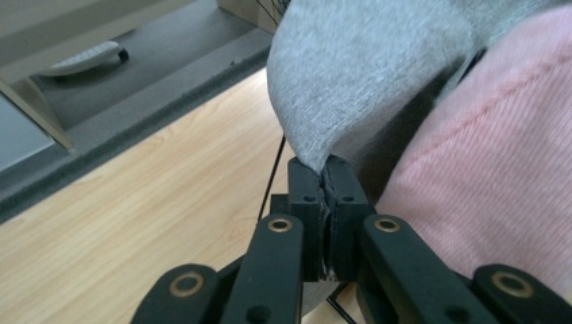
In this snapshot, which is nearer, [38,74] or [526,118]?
[526,118]

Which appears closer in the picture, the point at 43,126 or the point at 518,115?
the point at 518,115

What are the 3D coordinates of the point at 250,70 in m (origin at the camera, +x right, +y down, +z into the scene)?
(-0.176, -0.443, 1.423)

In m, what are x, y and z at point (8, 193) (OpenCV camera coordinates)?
(-1.043, 0.119, 1.092)

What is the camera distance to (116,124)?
1.279m

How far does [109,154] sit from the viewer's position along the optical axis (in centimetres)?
117.9

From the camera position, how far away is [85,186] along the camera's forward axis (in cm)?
33.2

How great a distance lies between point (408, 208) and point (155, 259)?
244mm

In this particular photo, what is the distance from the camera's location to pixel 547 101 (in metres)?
0.094

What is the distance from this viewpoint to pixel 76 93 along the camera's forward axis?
144.5cm

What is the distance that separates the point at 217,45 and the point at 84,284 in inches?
60.54

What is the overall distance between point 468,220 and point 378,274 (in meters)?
0.073

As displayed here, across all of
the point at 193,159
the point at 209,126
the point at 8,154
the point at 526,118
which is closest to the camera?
the point at 526,118

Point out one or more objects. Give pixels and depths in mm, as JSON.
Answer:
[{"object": "grey fabric", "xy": [351, 81], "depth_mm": 100}, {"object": "pink hat", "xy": [493, 168], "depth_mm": 104}]

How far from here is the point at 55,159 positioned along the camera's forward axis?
46.26 inches

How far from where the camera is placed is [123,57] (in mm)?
1565

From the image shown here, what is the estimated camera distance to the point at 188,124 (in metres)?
0.380

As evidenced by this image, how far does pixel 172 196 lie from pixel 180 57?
4.742ft
